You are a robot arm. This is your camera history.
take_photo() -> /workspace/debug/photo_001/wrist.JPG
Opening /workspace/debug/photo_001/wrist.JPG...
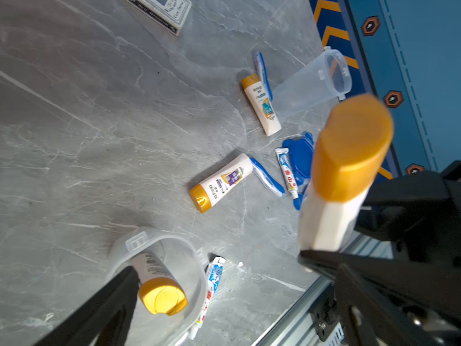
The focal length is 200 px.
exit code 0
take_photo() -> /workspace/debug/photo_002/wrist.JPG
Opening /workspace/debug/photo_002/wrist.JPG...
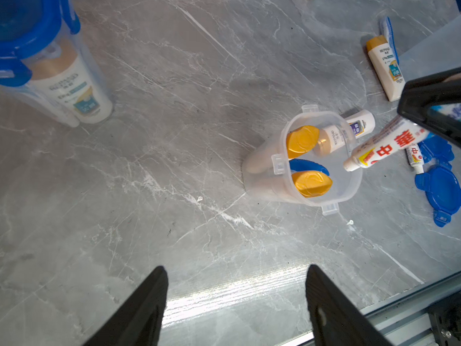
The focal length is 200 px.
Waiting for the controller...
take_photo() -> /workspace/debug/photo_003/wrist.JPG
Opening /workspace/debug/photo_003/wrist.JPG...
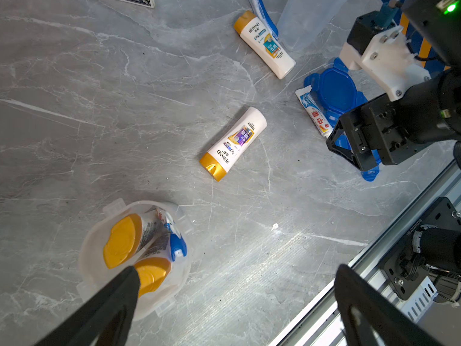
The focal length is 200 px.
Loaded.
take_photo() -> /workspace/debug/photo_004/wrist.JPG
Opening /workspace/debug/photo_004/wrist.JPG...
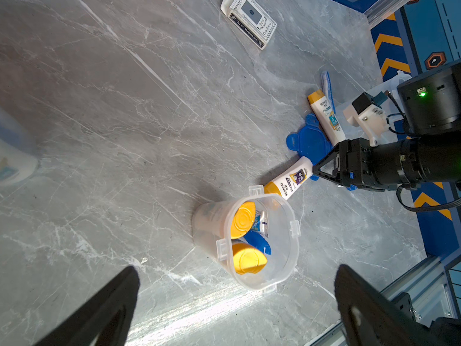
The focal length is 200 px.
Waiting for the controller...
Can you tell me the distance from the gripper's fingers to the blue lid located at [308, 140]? 37.0 cm.
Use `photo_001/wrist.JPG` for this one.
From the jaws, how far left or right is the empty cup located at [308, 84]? 12.8 cm to the right.
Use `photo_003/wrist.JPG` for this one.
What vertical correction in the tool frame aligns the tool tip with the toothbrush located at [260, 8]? 15.3 cm up.
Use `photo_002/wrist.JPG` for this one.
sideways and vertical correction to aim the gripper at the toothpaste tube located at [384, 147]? 11.7 cm to the right / 2.5 cm up.
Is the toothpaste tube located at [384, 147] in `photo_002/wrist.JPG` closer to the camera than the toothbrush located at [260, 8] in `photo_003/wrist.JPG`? Yep.
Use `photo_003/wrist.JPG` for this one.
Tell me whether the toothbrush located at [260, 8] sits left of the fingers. Nope.
